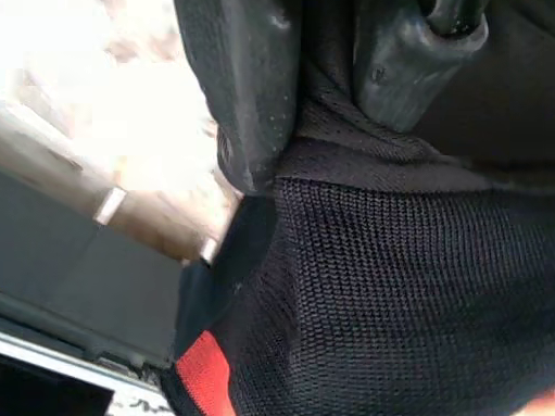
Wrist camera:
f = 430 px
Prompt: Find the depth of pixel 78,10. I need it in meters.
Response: 1.095

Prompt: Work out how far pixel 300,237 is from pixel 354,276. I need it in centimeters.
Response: 1.1

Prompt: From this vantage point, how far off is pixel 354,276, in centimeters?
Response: 7.2

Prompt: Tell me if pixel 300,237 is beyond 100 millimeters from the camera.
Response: No

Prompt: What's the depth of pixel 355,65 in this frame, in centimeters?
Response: 6.5

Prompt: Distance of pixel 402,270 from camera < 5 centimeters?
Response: No

